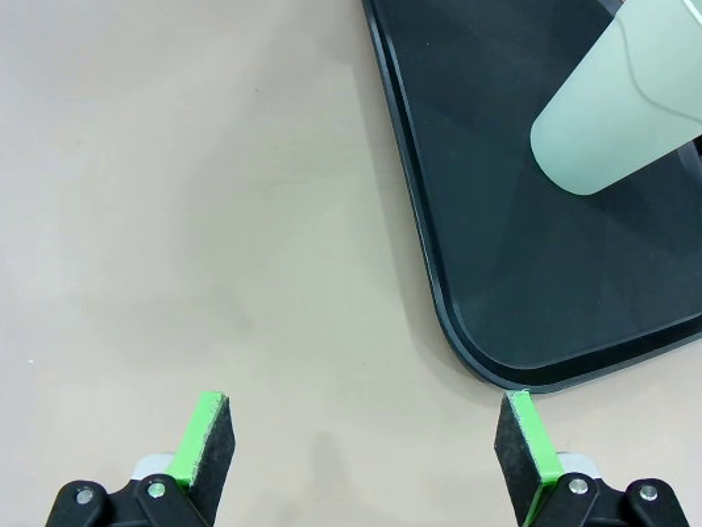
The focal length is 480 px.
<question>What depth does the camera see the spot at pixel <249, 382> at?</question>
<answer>It's roughly 9.4 inches from the lens.</answer>
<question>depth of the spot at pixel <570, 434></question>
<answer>9.9 inches from the camera.</answer>
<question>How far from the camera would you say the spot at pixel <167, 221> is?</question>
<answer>Looks like 10.0 inches.</answer>
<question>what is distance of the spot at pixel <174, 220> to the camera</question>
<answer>10.0 inches or so.</answer>
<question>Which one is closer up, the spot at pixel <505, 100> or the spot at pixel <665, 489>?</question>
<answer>The spot at pixel <665, 489> is nearer.</answer>
